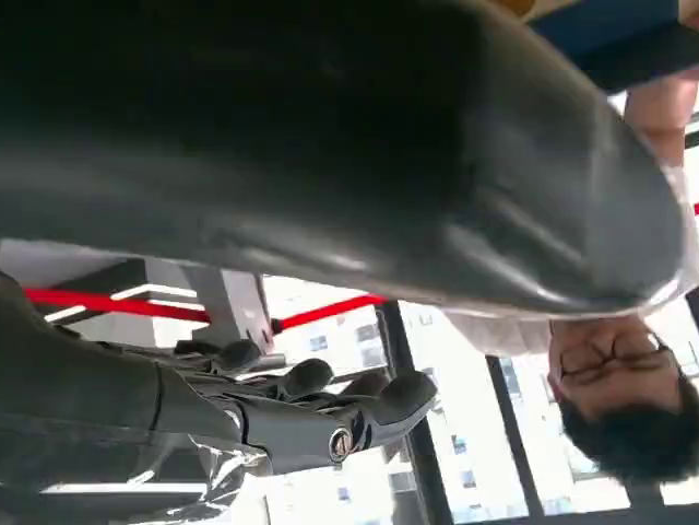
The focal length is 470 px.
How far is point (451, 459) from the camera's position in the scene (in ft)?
11.258

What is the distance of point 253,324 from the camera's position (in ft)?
4.911

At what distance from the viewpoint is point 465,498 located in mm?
3345

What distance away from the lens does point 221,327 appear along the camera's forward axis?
137.6cm

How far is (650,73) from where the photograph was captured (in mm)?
478

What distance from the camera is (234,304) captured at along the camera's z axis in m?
1.406

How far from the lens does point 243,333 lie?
1.377m
